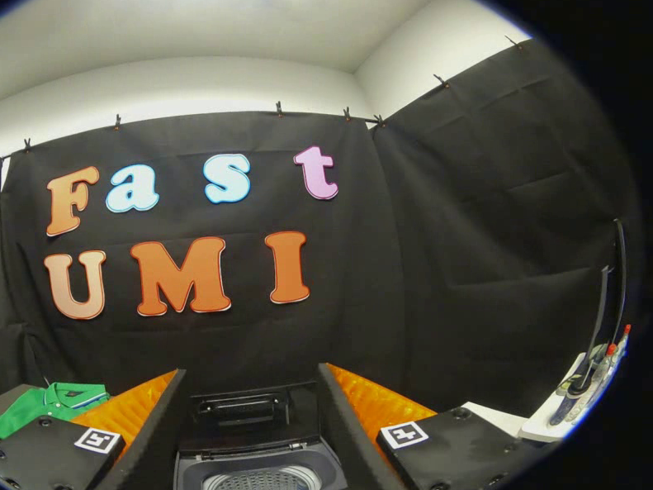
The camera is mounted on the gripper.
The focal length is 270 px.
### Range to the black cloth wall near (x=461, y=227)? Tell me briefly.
The depth is 101 centimetres.

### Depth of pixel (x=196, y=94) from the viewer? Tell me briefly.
Approximately 133 centimetres.

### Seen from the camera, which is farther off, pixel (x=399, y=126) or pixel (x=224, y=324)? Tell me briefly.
Pixel (x=399, y=126) is deeper.

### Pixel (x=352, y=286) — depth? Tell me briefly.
The depth is 115 centimetres.

